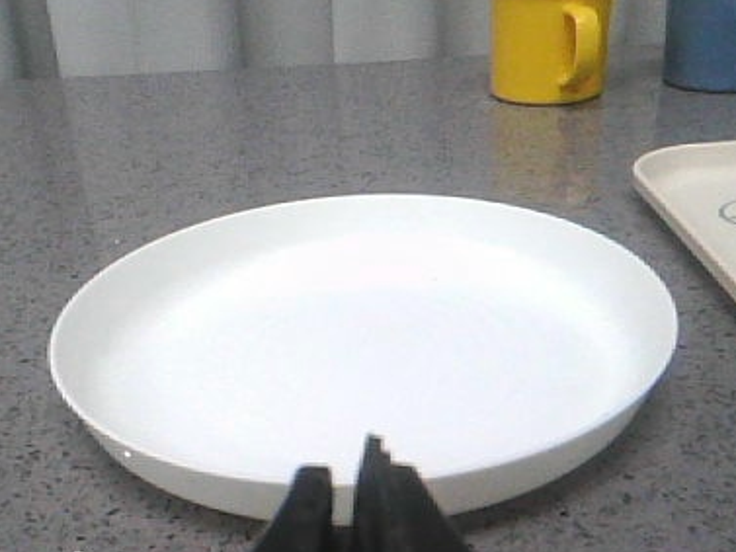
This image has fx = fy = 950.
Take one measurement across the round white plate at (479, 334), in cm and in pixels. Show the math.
Real span ≈ 17.1 cm
Edge pixels: (57, 384), (676, 330)
Apparent span = √((676 − 57)² + (384 − 330)²) = 621 px
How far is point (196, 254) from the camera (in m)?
0.353
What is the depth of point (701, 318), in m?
0.317
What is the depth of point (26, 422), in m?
0.279
